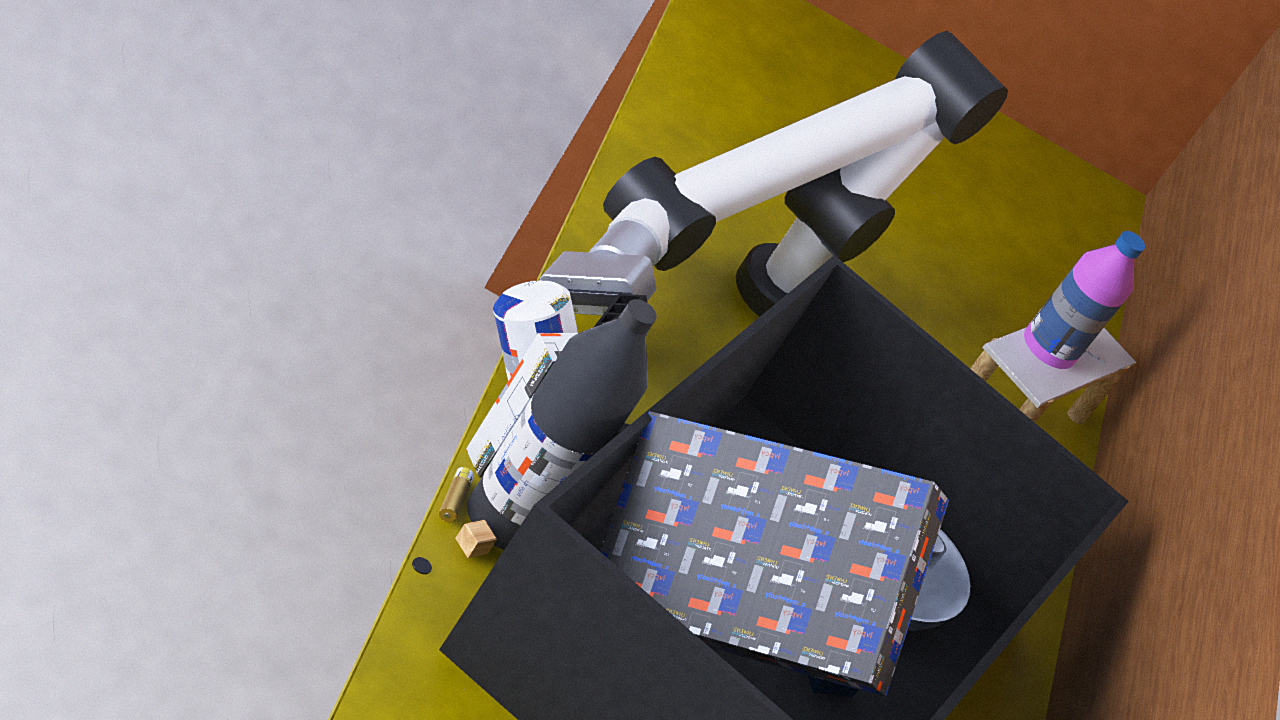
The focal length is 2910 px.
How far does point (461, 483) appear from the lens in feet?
9.473

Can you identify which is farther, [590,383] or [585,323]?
[585,323]

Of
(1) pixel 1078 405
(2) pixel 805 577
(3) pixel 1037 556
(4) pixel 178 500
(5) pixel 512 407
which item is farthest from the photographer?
(4) pixel 178 500

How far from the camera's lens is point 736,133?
11.613 ft

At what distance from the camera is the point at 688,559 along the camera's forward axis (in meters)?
2.703

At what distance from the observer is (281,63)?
4.365 m

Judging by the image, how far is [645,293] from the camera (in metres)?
3.038

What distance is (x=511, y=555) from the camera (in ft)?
8.699

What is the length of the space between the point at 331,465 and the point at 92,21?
840 millimetres

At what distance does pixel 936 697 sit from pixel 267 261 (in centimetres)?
141.7

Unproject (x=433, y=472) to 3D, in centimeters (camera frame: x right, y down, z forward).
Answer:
(-27.8, 15.1, 391.9)

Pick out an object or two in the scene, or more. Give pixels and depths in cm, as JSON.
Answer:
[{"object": "bottle", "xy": [566, 419], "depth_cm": 276.0}, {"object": "coin", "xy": [422, 565], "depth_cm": 281.1}]

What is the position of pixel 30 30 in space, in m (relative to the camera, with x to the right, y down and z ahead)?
(-0.870, -0.470, 4.162)

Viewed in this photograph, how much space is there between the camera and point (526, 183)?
443.4 centimetres

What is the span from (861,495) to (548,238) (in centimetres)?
154.1

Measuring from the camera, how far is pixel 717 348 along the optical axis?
3242 millimetres

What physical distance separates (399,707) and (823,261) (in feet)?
2.793

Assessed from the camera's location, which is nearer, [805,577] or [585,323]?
[805,577]
